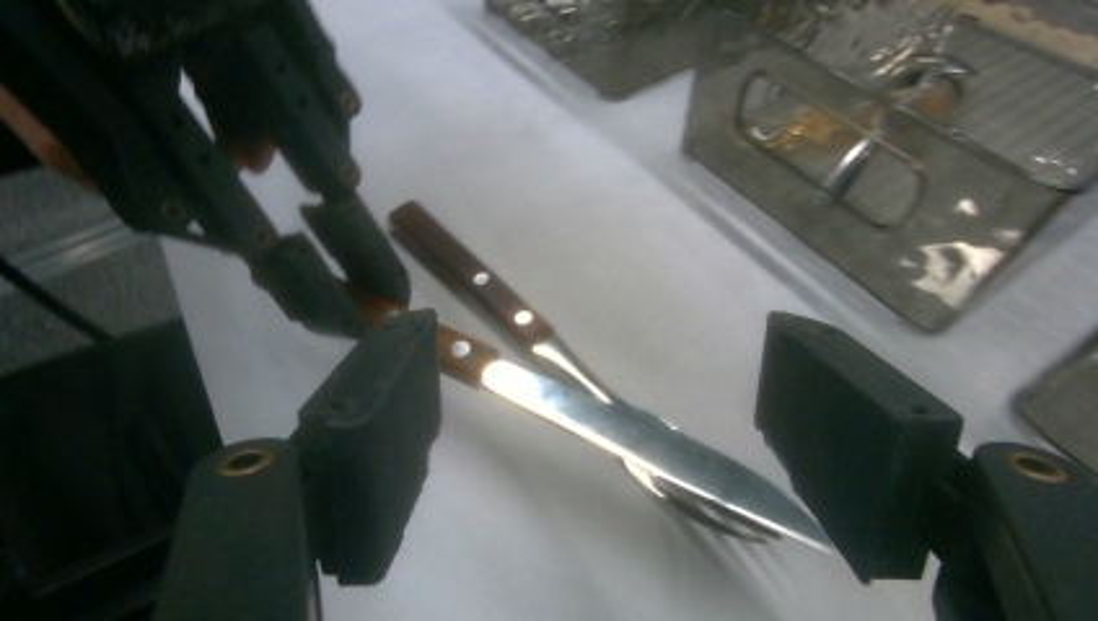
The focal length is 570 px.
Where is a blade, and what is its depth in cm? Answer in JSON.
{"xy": [620, 428], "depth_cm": 16.5}
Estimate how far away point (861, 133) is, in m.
0.202
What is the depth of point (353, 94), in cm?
17.7
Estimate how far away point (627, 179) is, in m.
0.283
